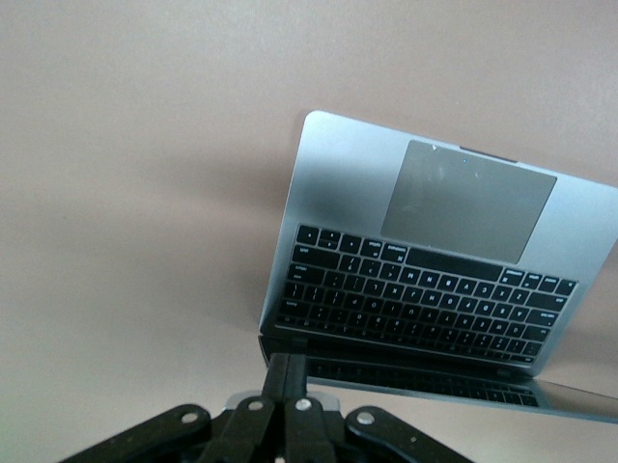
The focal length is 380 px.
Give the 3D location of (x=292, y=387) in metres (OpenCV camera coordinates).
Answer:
(-0.007, 0.054, 0.132)

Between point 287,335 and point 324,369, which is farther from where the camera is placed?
point 287,335

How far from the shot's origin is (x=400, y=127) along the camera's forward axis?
0.297 meters

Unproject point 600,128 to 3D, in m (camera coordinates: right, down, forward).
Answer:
(0.238, -0.089, 0.306)

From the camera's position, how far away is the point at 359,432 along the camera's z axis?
0.104m

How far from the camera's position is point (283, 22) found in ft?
0.869

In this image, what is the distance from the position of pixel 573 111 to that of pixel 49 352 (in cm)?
51.0

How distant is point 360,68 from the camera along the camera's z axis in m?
0.279

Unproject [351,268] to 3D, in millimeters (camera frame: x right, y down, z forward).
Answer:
(35, 29, 332)

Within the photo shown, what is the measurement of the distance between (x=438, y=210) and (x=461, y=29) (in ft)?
0.454

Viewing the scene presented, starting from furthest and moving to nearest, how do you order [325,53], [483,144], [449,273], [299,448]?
1. [449,273]
2. [483,144]
3. [325,53]
4. [299,448]

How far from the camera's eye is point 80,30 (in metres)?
0.259

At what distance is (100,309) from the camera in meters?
0.339

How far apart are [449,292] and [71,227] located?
0.337m

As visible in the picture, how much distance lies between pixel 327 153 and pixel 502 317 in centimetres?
23.6

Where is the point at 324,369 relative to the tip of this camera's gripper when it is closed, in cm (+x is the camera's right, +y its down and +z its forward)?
(2.0, 4.2, 12.7)

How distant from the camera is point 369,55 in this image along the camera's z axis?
0.906 ft

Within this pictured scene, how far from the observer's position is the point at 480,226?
0.326 metres

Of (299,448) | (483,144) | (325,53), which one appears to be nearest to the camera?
(299,448)

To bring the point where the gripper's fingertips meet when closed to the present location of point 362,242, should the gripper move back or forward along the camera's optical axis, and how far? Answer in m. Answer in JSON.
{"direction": "forward", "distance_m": 0.161}

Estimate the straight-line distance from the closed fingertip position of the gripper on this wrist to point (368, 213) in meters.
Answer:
0.180

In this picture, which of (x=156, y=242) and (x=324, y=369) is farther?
(x=156, y=242)

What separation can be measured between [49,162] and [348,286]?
264 millimetres

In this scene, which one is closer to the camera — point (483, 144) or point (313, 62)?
point (313, 62)

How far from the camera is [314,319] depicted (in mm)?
350

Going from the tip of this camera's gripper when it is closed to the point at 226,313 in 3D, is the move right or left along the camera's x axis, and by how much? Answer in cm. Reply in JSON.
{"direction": "left", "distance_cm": 6.9}

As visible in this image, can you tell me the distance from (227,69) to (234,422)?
0.806ft
